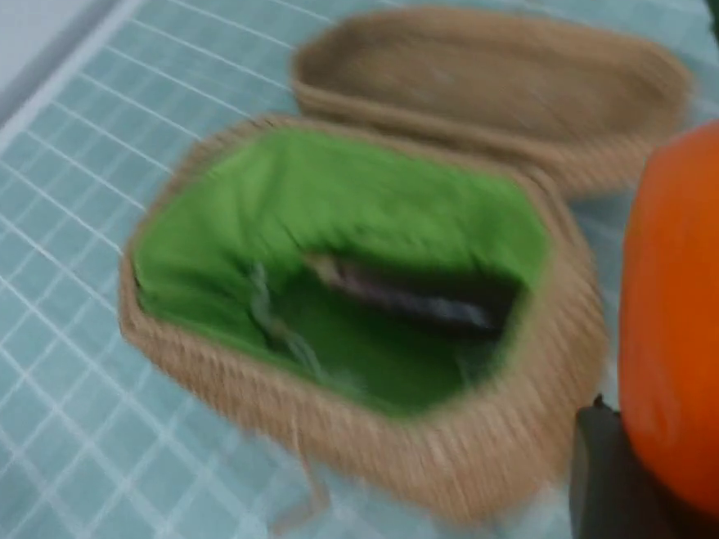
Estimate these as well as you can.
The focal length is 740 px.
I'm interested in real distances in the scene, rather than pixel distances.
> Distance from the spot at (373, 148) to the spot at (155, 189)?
around 32.6 cm
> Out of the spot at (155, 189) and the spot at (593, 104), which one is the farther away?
the spot at (155, 189)
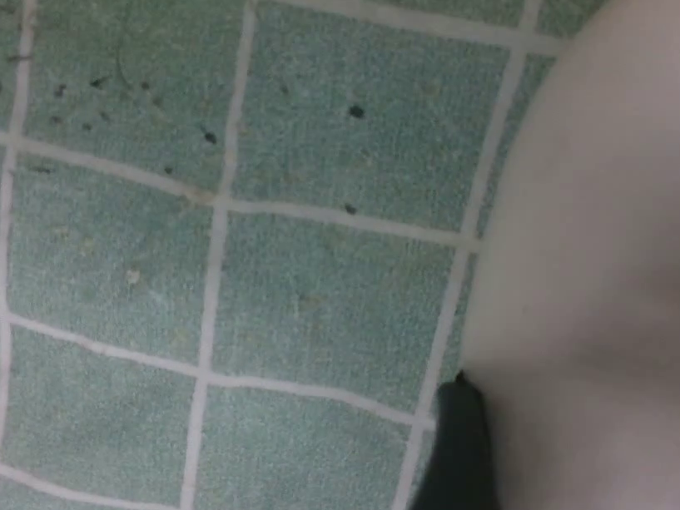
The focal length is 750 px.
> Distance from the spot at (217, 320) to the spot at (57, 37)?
around 6.5 cm
